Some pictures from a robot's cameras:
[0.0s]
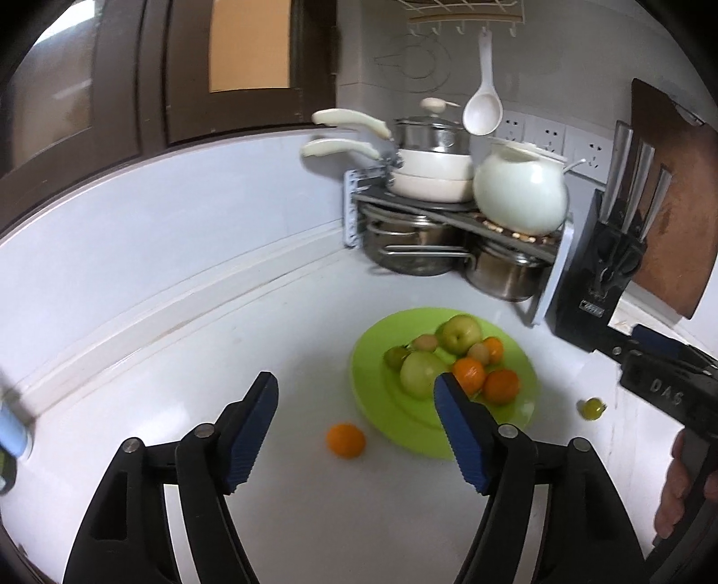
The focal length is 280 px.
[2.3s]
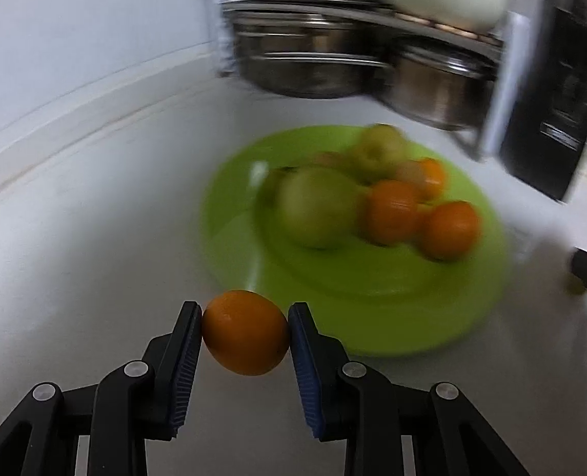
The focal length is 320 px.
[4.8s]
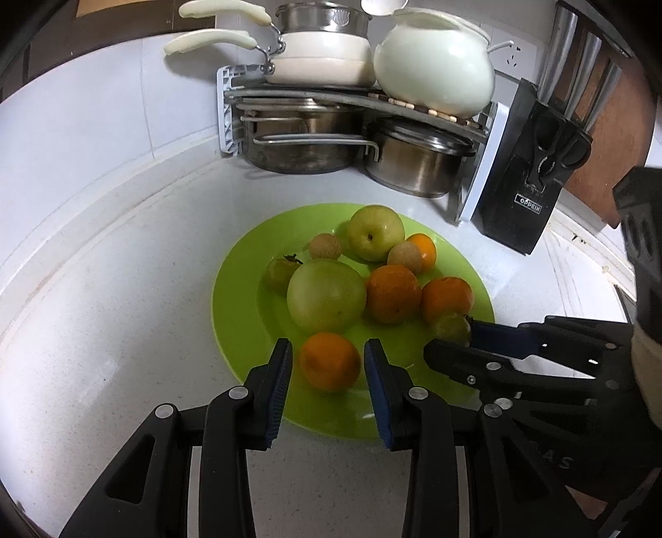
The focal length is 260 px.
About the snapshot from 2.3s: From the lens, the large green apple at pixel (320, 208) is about 7in away.
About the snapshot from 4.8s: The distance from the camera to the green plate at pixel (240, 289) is 7in.
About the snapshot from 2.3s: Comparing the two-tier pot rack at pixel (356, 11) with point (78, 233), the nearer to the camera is point (78, 233).
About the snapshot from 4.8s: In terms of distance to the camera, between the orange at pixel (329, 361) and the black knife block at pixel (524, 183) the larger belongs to the black knife block.
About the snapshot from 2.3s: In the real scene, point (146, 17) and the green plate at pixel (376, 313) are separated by 17in, point to point.
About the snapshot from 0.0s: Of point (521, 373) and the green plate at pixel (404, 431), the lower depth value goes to the green plate at pixel (404, 431).
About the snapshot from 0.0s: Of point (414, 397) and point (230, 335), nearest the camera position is point (414, 397).
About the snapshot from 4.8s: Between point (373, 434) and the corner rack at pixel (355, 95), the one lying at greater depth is the corner rack at pixel (355, 95).
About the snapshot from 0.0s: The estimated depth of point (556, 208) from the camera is 11in.
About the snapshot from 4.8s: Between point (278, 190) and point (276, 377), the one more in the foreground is point (276, 377).
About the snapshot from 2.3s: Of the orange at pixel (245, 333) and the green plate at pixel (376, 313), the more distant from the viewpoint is the green plate.
